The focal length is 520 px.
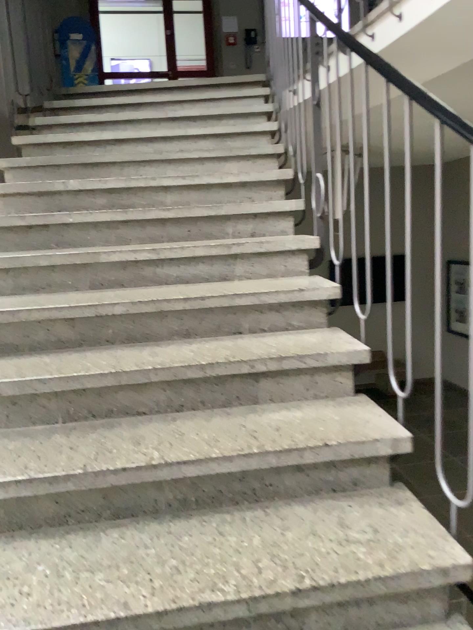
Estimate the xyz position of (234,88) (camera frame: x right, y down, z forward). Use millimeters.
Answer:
(-10, -1639, 3889)

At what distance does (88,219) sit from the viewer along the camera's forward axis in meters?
2.40

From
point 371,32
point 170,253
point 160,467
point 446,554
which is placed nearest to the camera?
point 446,554

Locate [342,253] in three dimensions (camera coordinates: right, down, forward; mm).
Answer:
(386, -197, 1880)

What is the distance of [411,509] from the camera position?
1310 millimetres

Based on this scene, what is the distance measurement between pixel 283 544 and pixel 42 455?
2.13 ft

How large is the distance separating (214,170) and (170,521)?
1917 mm

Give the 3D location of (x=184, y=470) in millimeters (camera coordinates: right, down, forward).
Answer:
(-127, 405, 1303)

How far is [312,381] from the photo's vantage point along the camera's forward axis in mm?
1640

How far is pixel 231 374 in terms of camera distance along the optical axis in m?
1.60

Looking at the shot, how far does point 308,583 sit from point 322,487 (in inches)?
13.3

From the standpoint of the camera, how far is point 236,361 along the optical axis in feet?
5.24

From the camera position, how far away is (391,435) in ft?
4.53

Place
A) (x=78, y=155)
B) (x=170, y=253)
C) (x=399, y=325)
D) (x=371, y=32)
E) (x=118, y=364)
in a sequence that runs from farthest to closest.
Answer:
1. (x=78, y=155)
2. (x=371, y=32)
3. (x=170, y=253)
4. (x=118, y=364)
5. (x=399, y=325)

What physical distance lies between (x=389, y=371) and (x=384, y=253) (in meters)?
0.35

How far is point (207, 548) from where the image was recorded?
1.19 m

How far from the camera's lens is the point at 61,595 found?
3.49ft

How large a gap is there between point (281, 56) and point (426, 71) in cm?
86

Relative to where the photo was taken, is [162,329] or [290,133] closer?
[162,329]

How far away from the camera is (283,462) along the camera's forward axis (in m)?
1.33

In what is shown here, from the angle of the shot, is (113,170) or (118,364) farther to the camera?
(113,170)

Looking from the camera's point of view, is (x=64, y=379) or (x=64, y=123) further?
(x=64, y=123)

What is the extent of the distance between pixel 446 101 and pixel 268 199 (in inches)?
63.3
